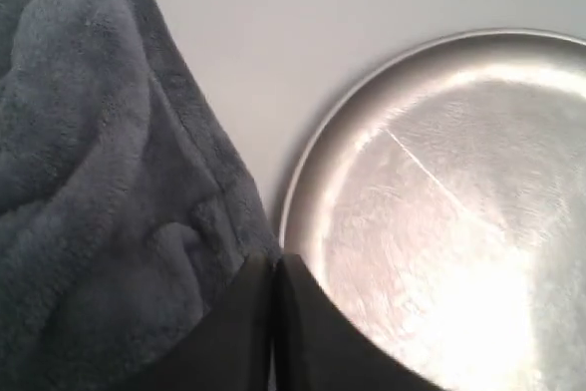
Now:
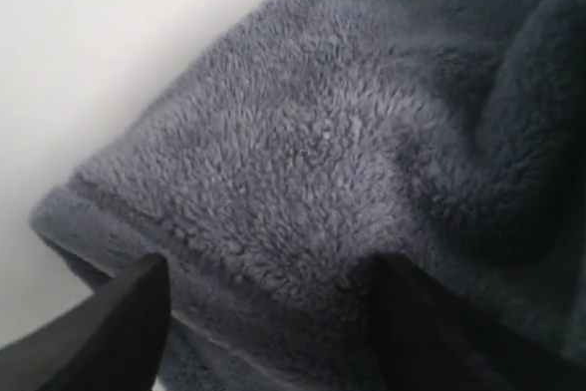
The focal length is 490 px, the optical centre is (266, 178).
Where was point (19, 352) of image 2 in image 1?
on the gripper
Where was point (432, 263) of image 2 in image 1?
moved
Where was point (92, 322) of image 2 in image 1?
on the gripper
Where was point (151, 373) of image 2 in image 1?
on the gripper
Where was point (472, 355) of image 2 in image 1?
on the gripper
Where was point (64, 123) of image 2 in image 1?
out of view
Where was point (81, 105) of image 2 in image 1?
out of view
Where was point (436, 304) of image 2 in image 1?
on the gripper
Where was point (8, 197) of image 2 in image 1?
out of view
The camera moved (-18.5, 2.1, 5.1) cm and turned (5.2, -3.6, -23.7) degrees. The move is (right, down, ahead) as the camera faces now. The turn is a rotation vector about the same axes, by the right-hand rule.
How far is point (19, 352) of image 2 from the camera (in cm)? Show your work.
Same point in image 1: it moves with the camera, so can't triangulate
Estimated depth ≈ 7.2 cm
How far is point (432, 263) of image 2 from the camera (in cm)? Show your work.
Same point in image 1: it moved, so can't triangulate
Estimated depth ≈ 11.7 cm
